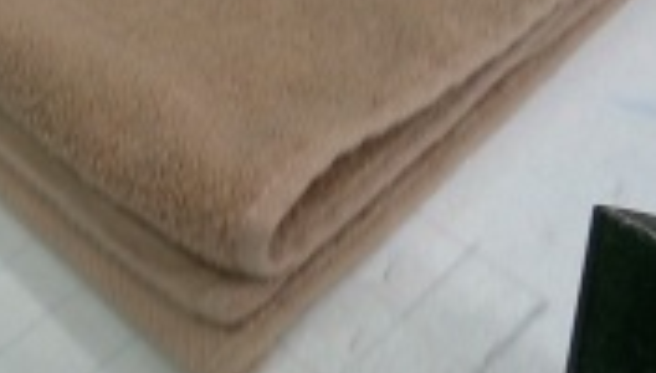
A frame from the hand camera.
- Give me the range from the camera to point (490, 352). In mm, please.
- 177 mm.
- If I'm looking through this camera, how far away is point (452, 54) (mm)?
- 195 mm.
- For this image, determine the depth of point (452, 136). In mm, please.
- 206 mm.
